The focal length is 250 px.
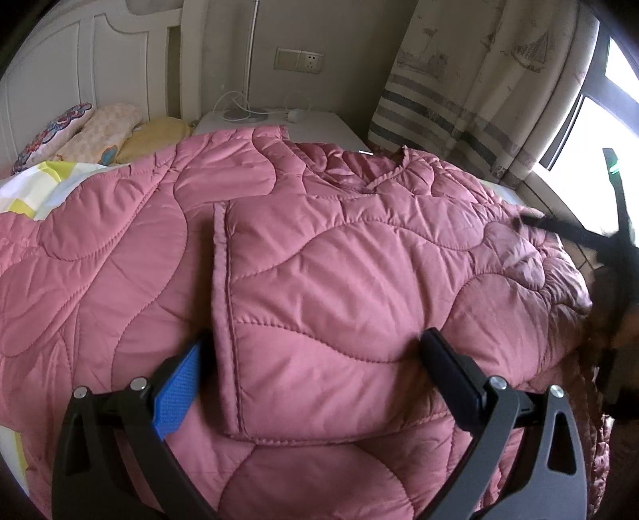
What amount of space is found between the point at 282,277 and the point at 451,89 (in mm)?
742

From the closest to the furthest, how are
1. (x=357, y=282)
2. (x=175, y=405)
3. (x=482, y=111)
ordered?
(x=175, y=405) < (x=357, y=282) < (x=482, y=111)

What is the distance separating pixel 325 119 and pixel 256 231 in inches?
32.28

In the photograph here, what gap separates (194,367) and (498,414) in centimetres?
10.8

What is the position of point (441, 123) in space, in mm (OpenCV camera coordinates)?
(350, -405, 556)

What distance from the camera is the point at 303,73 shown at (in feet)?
2.284

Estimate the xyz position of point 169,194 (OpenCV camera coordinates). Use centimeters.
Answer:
(-10.2, -4.8, 14.1)

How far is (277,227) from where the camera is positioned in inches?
4.66

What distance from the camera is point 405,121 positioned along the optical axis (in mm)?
631

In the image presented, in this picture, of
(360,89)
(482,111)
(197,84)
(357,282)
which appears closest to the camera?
(357,282)

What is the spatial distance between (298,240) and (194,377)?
3.06 inches

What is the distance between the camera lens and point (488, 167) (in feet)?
1.410

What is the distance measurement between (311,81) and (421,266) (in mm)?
909

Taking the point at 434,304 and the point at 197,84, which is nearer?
the point at 434,304

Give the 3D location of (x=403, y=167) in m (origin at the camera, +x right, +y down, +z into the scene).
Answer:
(0.086, -0.099, 0.226)

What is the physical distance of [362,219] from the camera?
0.136 meters

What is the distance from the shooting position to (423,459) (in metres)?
0.071

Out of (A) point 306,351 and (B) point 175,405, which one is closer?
(B) point 175,405

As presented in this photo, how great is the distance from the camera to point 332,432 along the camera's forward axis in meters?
0.078

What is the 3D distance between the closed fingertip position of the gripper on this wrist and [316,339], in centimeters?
3.5

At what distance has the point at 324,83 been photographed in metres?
0.743

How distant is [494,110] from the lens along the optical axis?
0.387 m

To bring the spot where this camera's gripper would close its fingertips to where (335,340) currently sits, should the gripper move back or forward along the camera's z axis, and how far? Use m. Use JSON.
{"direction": "back", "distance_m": 0.033}

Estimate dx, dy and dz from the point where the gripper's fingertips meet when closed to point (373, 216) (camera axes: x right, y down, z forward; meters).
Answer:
(0.032, -0.063, 0.009)

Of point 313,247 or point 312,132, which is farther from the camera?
point 312,132

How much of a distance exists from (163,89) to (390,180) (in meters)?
0.874

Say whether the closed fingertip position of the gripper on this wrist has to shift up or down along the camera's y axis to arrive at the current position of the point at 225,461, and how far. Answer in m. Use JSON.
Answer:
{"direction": "down", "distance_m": 0.041}
